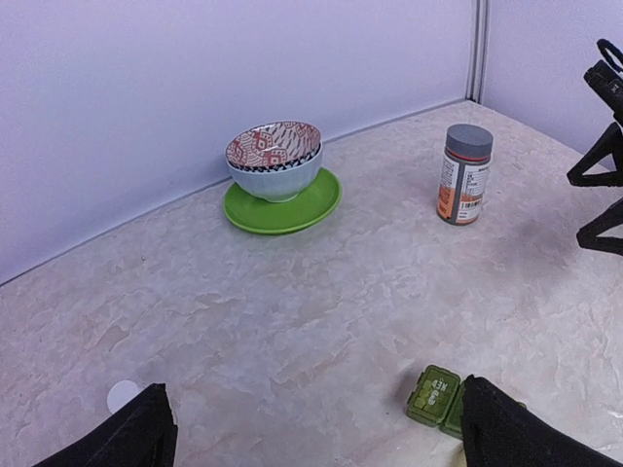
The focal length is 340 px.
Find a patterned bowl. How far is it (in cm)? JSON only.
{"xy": [277, 143], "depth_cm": 46.0}
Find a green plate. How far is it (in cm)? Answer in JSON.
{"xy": [249, 213], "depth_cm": 42.2}
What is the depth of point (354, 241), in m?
0.378
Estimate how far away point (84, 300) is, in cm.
34.4
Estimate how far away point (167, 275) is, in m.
0.364
